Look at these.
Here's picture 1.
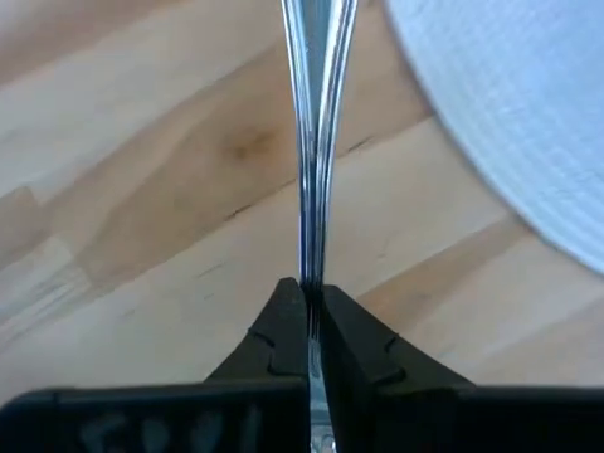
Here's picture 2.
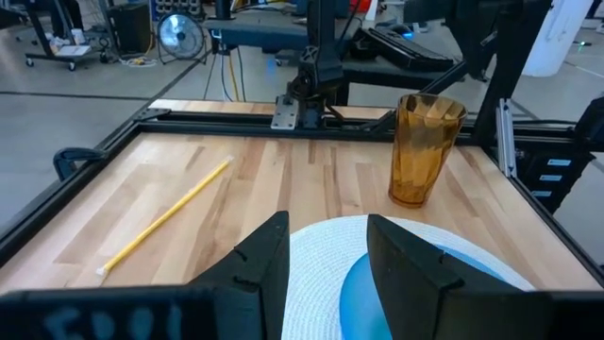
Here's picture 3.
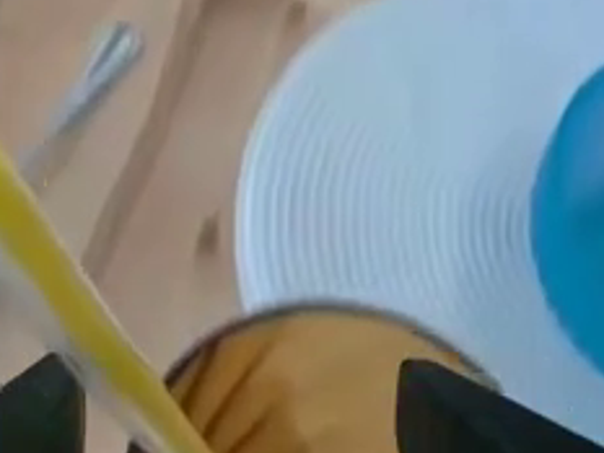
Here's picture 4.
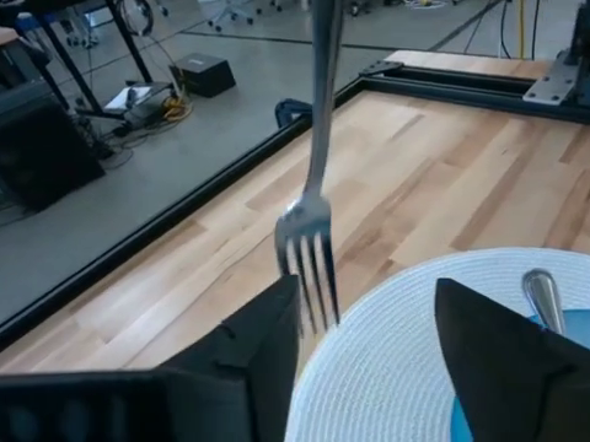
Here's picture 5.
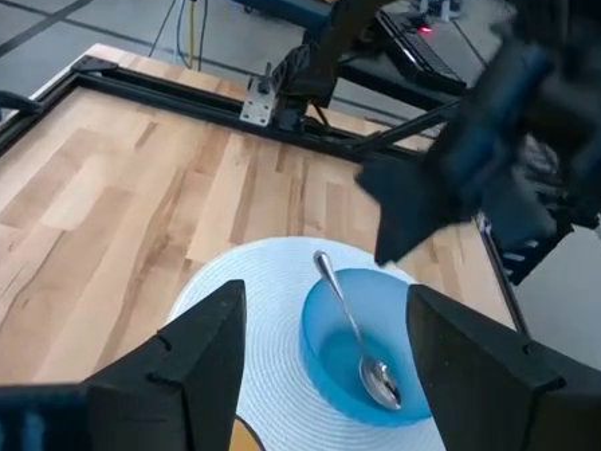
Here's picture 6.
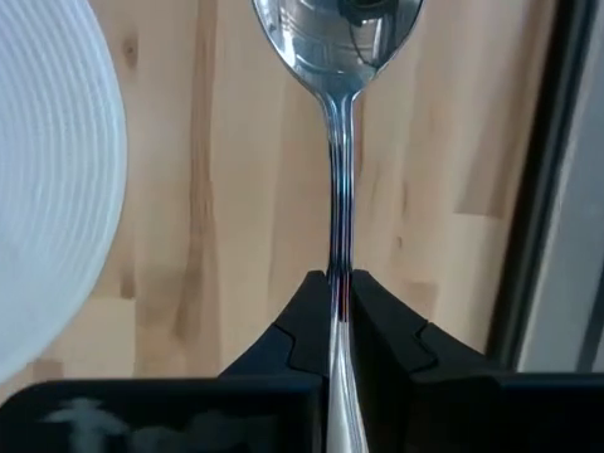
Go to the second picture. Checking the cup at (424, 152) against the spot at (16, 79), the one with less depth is the cup at (424, 152).
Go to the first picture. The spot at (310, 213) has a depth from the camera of 9.9 centimetres.
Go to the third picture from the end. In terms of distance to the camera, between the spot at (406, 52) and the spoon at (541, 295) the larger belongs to the spot at (406, 52).
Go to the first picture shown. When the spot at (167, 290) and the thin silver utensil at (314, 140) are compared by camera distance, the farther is the spot at (167, 290).
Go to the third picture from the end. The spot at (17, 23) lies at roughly 269.0 centimetres from the camera.
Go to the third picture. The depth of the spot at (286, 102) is 41.3 centimetres.
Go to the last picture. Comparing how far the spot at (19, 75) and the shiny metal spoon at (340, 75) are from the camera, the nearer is the shiny metal spoon at (340, 75).
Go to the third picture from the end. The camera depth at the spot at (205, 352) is 6.6 centimetres.
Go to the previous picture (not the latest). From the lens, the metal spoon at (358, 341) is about 50.1 centimetres away.
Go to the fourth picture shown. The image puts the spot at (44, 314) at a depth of 46.0 centimetres.
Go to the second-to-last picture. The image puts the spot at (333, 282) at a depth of 47.7 centimetres.
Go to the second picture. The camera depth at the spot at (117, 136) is 59.6 centimetres.
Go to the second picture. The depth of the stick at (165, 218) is 43.6 centimetres.
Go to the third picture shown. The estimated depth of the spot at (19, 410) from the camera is 8.3 centimetres.
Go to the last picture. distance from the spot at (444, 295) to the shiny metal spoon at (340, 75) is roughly 26.1 centimetres
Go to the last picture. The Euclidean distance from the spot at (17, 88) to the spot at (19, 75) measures 0.8 centimetres.
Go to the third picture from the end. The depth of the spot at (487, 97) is 55.6 centimetres.
